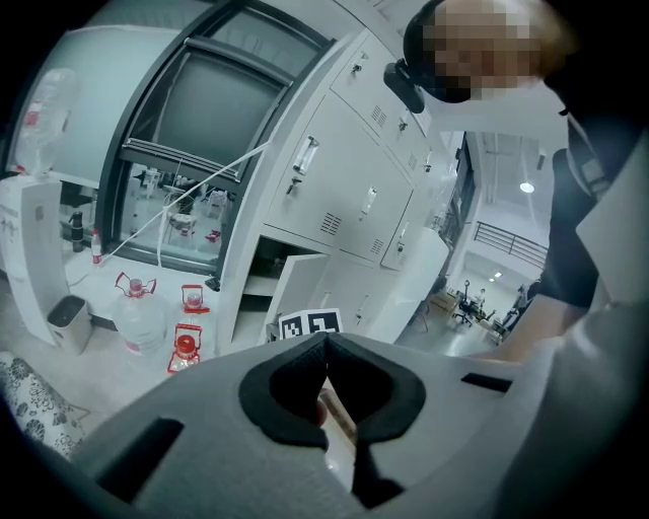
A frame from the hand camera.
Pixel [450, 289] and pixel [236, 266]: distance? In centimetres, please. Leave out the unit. 609.7
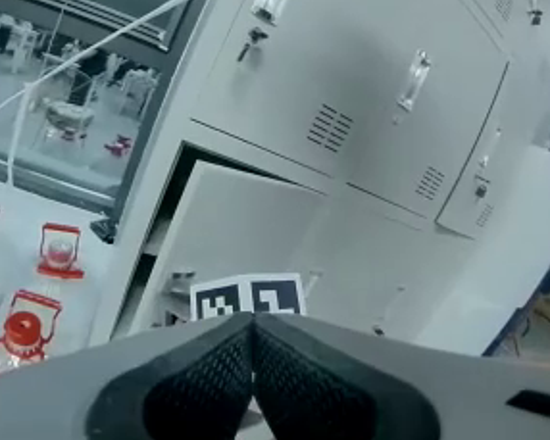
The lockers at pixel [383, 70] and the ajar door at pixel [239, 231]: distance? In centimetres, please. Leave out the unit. 35.1
